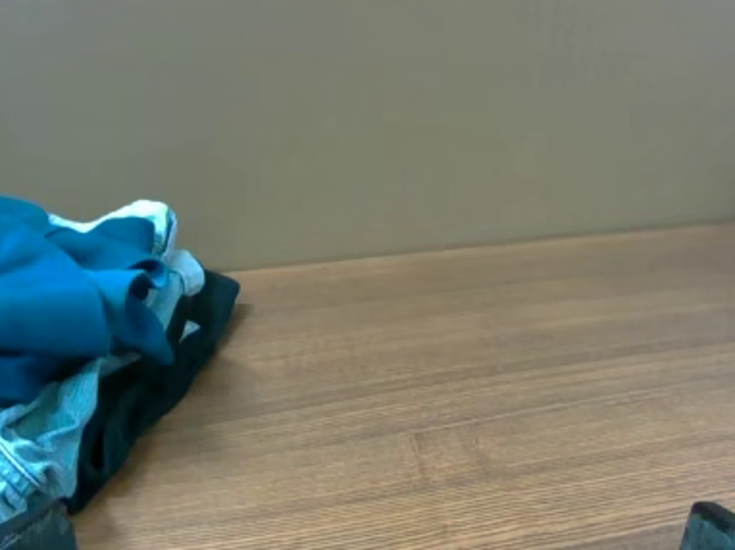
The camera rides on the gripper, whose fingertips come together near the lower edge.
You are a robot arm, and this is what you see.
- Please report the left/right offset of the dark garment @ (x=145, y=387) from the gripper.
- 6.1 inches left
- what's the forward distance to the dark garment @ (x=145, y=387) from the fingertips along the approach axis
- 10.6 inches
